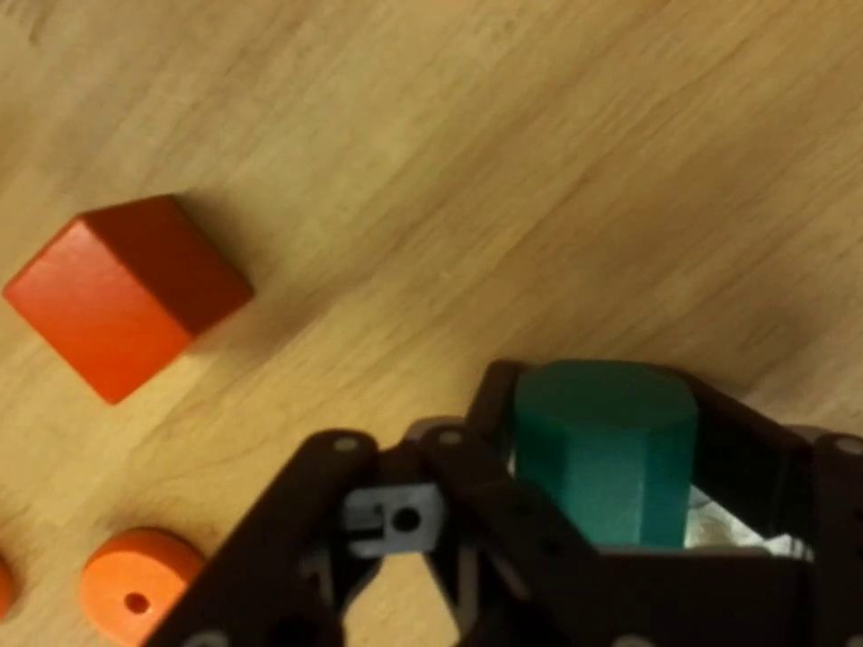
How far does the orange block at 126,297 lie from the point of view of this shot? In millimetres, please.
132mm
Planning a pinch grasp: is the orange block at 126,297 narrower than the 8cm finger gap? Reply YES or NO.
YES
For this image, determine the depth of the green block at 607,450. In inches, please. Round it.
5in
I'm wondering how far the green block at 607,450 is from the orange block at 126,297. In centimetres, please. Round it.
10cm
